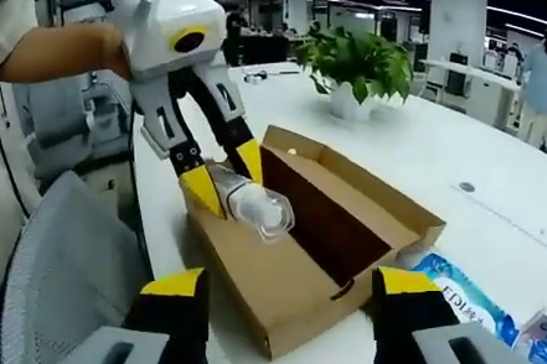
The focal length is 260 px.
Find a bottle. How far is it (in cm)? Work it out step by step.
Location: (253, 206)
Edges: (237, 220), (256, 184)
Size in the image = √((256 − 237)² + (220 − 184)²) = 41 px
Actual size ≈ 2.9 cm
Depth = focal length × actual size / size in the image = 260 × 2.9 / 41 = 18.4 cm
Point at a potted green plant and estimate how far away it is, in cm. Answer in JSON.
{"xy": [360, 69], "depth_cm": 69.4}
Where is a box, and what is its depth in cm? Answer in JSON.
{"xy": [313, 261], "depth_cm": 33.3}
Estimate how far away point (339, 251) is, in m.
0.311
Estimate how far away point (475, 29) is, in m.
3.895
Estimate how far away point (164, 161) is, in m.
0.575
